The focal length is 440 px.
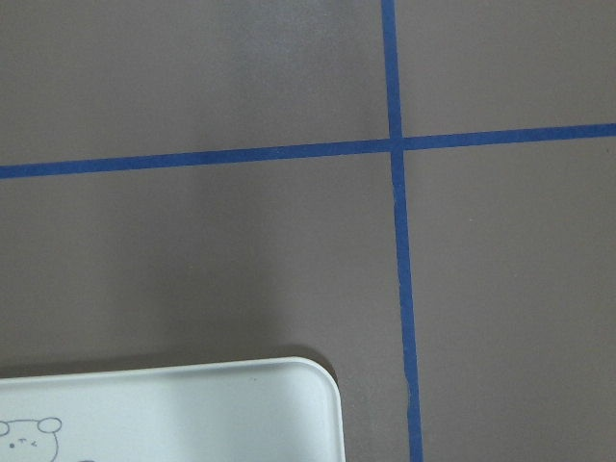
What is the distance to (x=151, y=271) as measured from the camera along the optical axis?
35.0 centimetres

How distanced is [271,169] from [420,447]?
0.25m

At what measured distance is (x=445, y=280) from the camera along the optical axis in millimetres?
349

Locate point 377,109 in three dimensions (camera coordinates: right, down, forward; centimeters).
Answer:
(5.4, -9.4, 34.8)

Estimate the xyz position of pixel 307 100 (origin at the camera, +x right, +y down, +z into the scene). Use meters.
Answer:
(-0.001, -0.101, 0.348)

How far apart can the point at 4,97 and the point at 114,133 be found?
9.2 cm

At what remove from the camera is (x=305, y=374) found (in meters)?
0.35

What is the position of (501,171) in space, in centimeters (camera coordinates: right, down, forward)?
(15.2, -4.5, 34.7)

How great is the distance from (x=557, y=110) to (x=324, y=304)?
0.780ft

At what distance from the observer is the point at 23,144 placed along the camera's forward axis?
34.9 centimetres

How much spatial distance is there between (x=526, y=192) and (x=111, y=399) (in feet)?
1.19

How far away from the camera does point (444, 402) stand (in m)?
0.35

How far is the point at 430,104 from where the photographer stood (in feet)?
1.14

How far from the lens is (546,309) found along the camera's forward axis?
1.143ft

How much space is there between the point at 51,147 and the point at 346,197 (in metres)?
0.23

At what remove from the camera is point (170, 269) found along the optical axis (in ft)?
1.15

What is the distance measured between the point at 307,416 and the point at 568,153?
0.29 meters

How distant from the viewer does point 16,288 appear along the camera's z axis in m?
0.35
